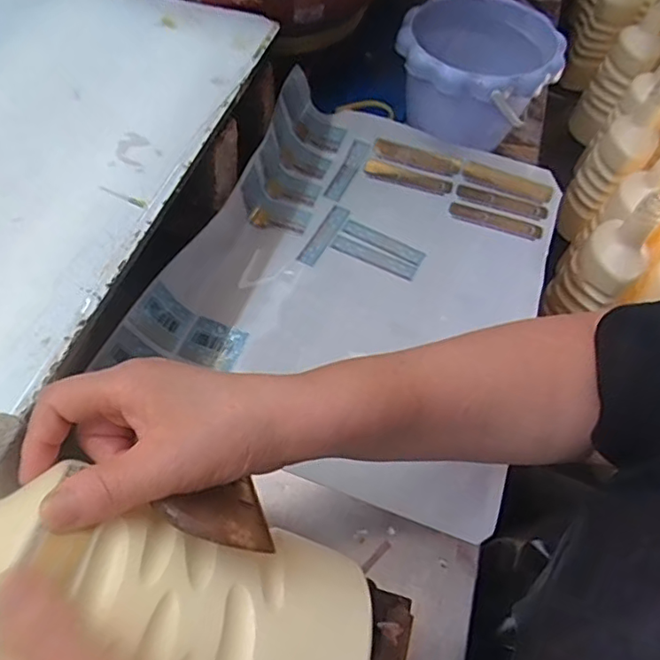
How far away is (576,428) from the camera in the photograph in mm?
344

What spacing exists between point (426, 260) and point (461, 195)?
0.337 feet

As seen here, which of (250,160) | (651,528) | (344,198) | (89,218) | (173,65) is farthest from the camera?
(344,198)

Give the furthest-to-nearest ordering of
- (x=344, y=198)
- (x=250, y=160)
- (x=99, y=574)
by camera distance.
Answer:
(x=344, y=198), (x=250, y=160), (x=99, y=574)

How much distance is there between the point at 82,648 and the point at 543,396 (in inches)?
10.10

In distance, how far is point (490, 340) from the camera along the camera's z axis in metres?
0.35

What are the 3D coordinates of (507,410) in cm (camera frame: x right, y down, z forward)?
(9.8, 4.5, 32.7)

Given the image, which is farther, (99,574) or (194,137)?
(194,137)

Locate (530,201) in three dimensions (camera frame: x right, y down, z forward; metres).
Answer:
(0.206, -0.133, 0.613)

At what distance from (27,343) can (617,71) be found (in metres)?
1.08

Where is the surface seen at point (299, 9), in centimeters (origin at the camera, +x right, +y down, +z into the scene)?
(-2.8, -29.4, 53.3)

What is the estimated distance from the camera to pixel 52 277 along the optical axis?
0.36 m

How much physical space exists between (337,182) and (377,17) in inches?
9.31

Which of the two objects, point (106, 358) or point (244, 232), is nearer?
point (106, 358)

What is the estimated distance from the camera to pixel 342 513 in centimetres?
42.0

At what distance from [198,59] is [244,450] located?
0.37m

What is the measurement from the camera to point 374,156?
2.044 feet

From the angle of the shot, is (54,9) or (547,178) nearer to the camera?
(54,9)

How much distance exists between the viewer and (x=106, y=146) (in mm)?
425

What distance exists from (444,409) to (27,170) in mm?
337

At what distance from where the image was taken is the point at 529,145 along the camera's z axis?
670mm

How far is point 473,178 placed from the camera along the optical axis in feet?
2.03

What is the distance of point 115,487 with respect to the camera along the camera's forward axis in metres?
0.25
